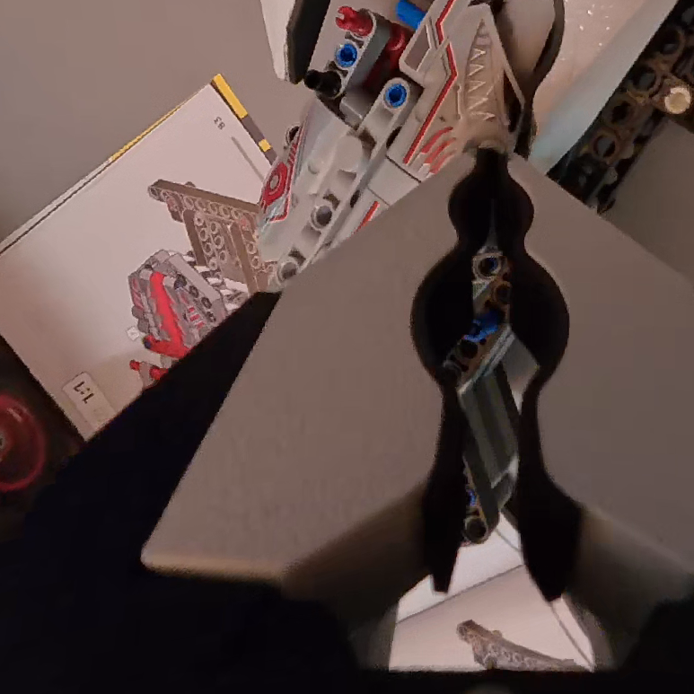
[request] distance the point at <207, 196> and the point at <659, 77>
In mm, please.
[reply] I'd say 154 millimetres.
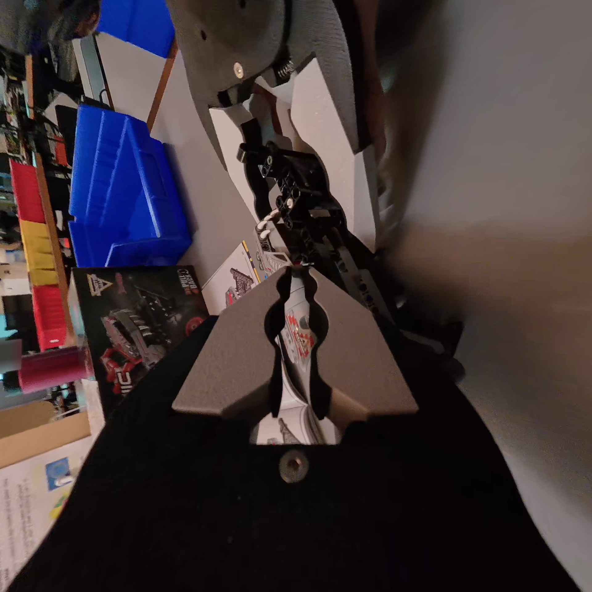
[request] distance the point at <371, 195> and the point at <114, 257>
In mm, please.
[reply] I'd say 332 millimetres.
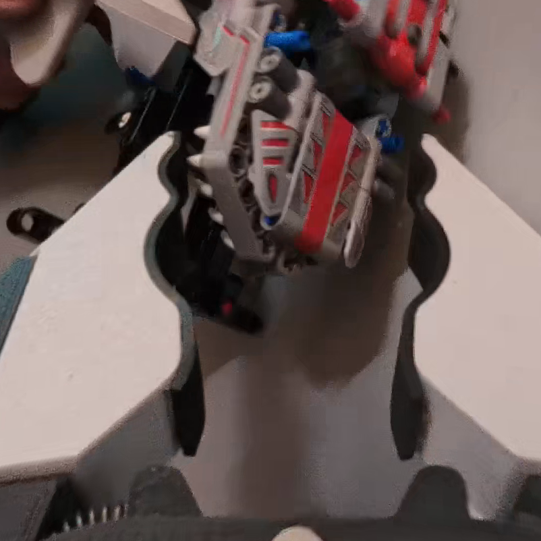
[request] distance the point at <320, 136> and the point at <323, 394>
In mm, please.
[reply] I'd say 88 millimetres.
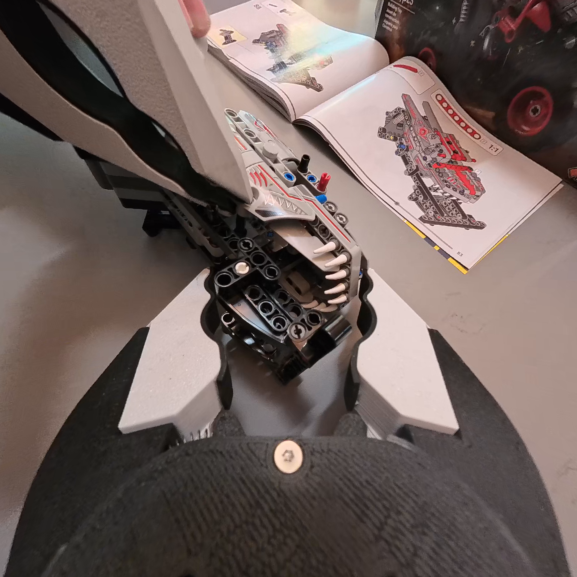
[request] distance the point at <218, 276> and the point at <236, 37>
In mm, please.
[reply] I'd say 312 millimetres.
